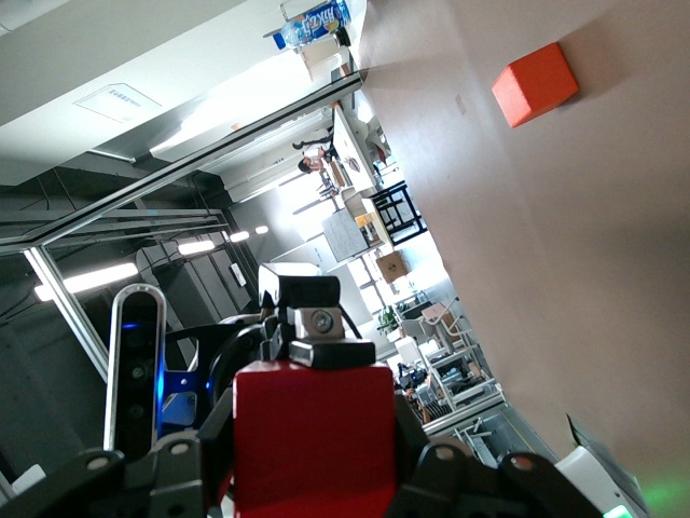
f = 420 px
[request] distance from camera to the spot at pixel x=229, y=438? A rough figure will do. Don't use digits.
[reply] Fourteen centimetres.
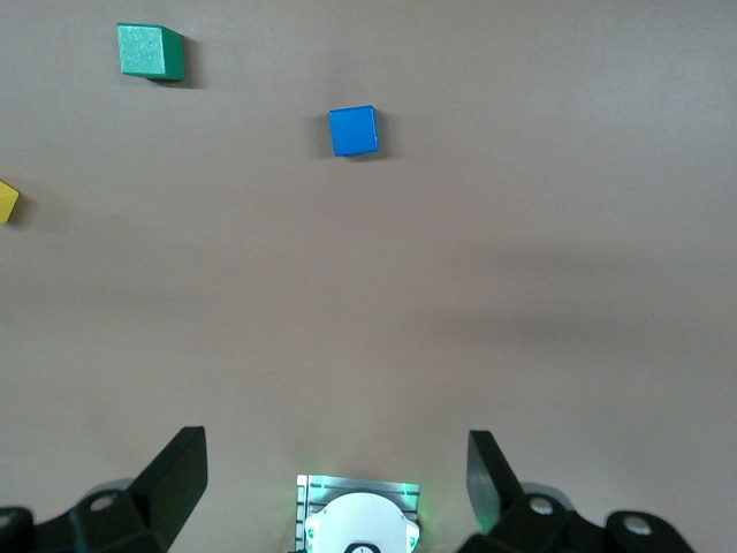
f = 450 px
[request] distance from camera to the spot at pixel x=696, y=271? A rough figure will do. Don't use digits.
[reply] Fifty-nine centimetres.
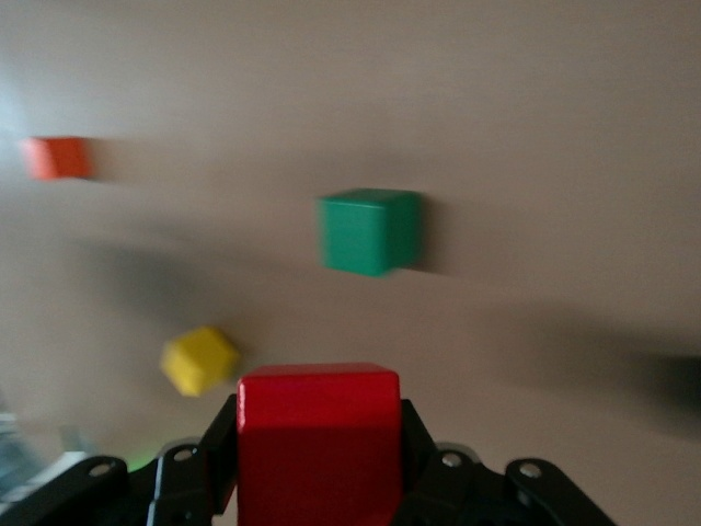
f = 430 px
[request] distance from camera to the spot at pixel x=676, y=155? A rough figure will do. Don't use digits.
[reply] Twenty-one centimetres.
